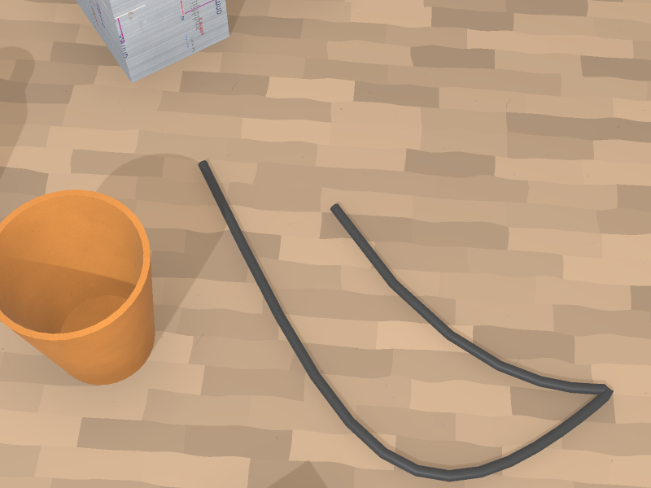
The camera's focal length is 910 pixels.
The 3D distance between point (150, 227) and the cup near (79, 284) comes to 5.7cm.
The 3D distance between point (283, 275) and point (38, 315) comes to 12.9cm.
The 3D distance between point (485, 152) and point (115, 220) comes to 22.7cm.
